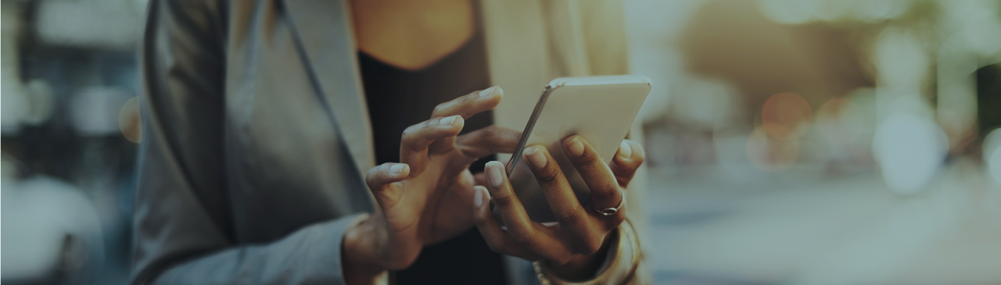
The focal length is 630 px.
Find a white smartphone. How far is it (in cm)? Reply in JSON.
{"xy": [581, 118], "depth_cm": 49.0}
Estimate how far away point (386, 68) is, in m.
0.717
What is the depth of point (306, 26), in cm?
72.8
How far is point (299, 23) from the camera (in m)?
0.733
